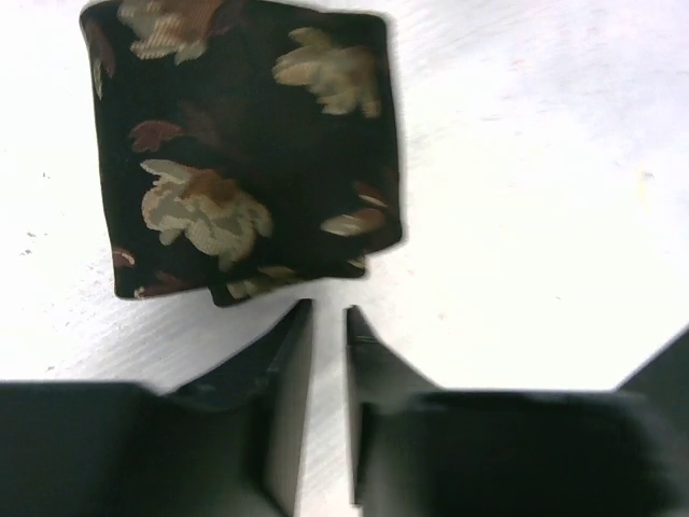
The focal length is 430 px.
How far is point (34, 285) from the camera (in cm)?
13.9
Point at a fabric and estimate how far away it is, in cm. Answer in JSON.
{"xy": [248, 129], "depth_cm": 10.6}
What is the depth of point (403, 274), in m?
0.188
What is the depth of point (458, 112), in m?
0.187
